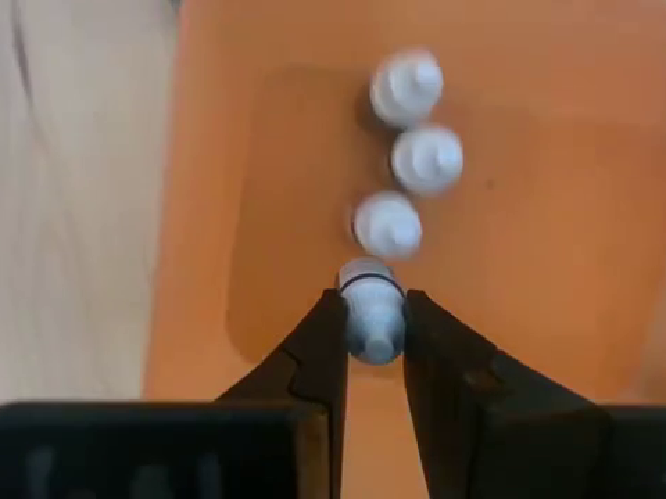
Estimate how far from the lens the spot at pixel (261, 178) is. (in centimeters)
It's 15.9 centimeters away.

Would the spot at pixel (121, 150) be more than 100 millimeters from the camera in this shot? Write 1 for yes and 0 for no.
1

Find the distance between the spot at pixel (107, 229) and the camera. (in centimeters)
15.6 centimeters, roughly.

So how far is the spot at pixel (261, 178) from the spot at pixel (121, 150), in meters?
~0.049 meters

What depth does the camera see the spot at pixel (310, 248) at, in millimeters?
Around 165 millimeters.

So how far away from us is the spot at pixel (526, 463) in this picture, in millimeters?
The camera is 49 millimeters from the spot at pixel (526, 463).

